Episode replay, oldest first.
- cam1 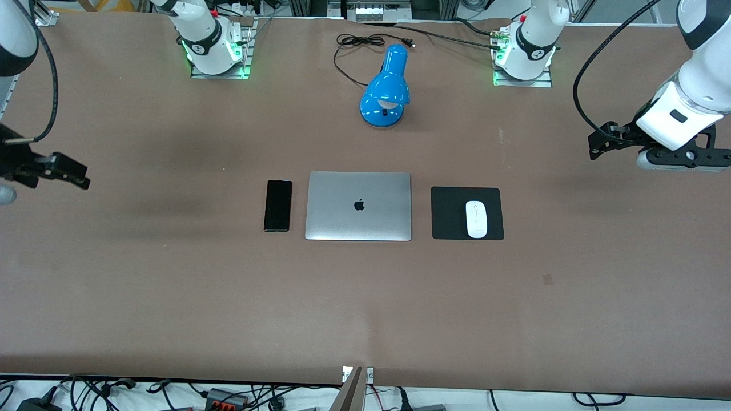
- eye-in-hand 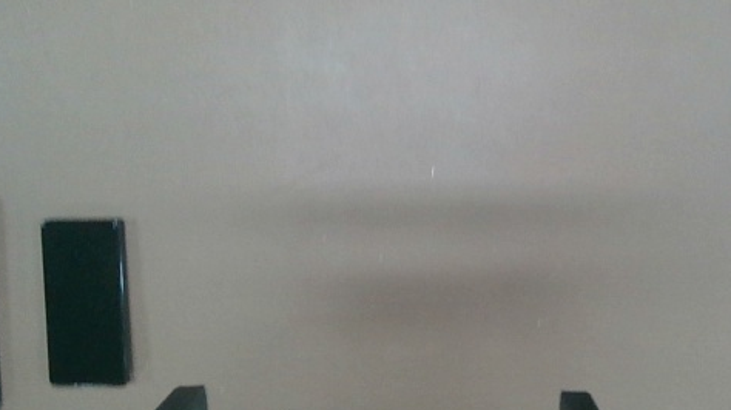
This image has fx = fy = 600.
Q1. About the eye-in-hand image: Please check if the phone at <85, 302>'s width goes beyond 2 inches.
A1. yes

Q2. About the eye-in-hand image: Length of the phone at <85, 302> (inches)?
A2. approx. 6.2 inches

